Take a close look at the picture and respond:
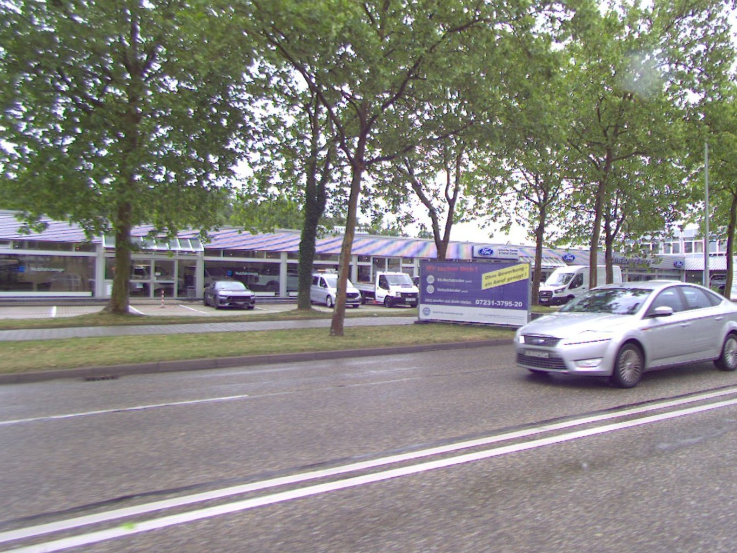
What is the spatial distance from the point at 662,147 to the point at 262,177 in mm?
13351

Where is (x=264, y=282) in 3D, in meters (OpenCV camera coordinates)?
(-6.59, 0.38, 34.56)

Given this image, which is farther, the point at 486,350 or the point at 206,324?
the point at 206,324

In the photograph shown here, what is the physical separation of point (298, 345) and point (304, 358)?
72cm

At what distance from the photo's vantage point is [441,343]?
41.9 ft

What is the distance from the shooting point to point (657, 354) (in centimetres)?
768

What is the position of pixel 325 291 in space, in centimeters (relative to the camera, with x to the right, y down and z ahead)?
(-234, 76, 2971)

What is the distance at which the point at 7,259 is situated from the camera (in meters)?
33.2

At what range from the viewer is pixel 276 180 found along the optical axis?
2056cm

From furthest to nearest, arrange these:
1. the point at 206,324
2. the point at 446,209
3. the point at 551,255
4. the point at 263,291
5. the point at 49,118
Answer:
the point at 551,255 > the point at 263,291 > the point at 446,209 > the point at 49,118 > the point at 206,324

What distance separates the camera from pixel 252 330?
13.4m

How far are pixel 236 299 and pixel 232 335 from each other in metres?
14.1

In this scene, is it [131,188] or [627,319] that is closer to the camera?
[627,319]

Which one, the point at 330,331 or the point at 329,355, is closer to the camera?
the point at 329,355

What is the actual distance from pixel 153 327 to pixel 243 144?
6447 mm

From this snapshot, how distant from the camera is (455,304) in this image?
16.0 m

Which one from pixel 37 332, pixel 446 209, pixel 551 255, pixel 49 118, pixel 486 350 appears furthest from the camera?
pixel 551 255

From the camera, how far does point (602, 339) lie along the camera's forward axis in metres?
7.60

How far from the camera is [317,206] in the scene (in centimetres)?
1902

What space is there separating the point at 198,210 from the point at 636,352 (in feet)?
50.7

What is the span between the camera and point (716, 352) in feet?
27.8

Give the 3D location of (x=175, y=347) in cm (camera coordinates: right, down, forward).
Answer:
(-376, 133, 1073)

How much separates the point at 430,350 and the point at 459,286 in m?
4.66
